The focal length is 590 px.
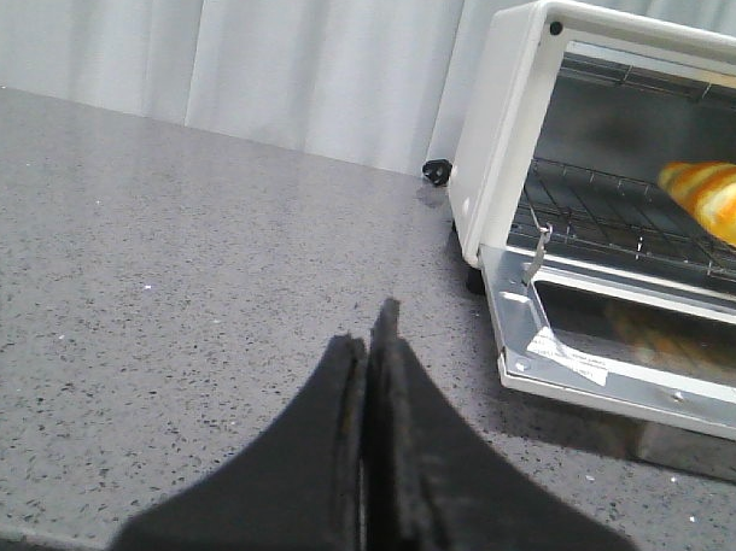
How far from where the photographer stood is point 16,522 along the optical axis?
194 millimetres

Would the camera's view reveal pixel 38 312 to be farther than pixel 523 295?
No

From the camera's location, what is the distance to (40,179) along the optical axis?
488 millimetres

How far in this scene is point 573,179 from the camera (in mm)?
584

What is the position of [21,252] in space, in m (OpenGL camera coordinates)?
(-0.209, 0.014, -0.363)

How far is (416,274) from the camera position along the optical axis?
45.8 centimetres

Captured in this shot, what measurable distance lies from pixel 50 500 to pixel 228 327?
0.137m

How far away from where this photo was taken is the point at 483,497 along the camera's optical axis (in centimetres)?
6.6

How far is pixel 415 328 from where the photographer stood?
37.2 centimetres

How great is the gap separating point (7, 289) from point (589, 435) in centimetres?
31.1

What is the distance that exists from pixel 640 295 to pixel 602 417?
0.364 ft

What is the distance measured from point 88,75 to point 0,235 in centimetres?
45.3

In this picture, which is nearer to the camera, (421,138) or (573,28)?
(573,28)

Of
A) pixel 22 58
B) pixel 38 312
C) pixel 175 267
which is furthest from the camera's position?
pixel 22 58

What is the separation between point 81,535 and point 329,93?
64.2 cm

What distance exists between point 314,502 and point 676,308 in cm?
38.4

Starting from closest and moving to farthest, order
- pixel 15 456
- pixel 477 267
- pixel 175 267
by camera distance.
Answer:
1. pixel 15 456
2. pixel 175 267
3. pixel 477 267

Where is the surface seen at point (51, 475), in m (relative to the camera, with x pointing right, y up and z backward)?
(-0.111, -0.070, -0.214)

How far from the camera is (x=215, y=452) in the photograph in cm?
23.9

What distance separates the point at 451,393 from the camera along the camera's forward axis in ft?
1.026

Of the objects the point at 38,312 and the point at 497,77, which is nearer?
the point at 38,312

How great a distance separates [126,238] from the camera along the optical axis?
41.2cm

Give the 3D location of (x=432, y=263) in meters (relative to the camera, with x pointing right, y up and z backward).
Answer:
(0.054, 0.010, -0.489)
